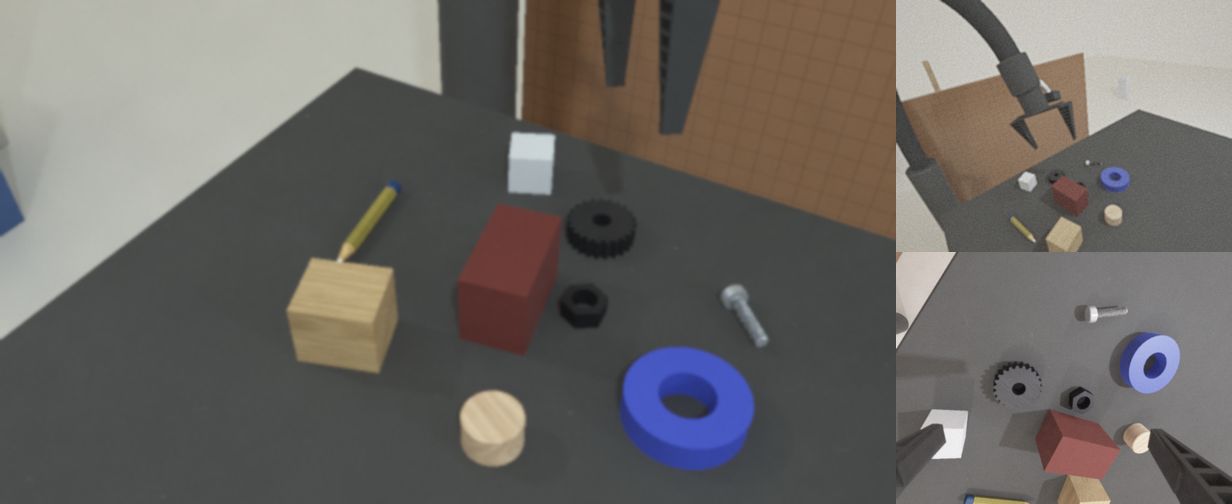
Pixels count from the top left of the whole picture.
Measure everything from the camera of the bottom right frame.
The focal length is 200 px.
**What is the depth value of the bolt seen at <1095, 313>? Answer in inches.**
Around 7.3 in.

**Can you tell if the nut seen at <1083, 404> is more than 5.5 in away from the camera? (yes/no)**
Yes.

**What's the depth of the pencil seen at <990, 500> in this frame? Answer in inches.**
Around 9.4 in.

